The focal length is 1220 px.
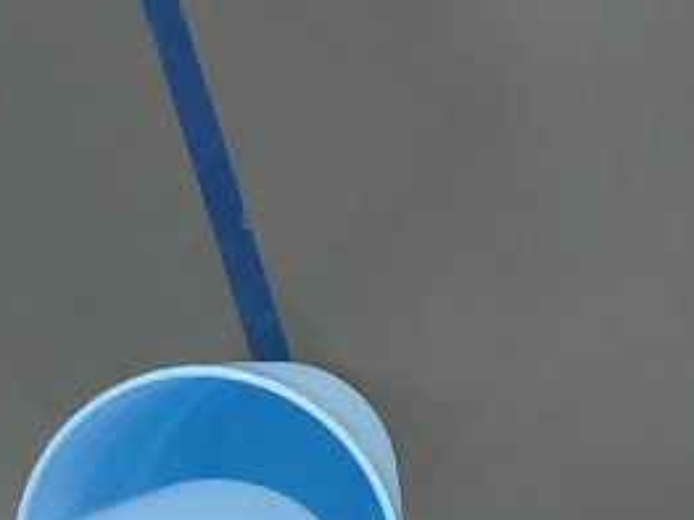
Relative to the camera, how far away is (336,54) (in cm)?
31.0

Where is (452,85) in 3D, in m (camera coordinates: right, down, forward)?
(0.027, -0.044, 0.307)

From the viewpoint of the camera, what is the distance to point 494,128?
1.004 ft

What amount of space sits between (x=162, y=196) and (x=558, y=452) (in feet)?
0.394

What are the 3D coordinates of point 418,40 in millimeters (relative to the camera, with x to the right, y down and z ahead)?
(18, -56, 307)

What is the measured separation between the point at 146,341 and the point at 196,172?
4.6cm

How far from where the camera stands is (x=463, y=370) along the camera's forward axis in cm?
31.1

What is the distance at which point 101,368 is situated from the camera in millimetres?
324

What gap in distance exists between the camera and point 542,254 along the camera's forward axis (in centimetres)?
30.7

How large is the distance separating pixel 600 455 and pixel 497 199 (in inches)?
2.68

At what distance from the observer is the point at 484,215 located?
0.308m

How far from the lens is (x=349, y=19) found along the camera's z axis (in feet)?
1.015

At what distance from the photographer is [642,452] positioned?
0.306 metres

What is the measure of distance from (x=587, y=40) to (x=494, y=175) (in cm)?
4.0

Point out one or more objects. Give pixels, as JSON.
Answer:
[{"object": "standing cup", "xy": [254, 447]}]
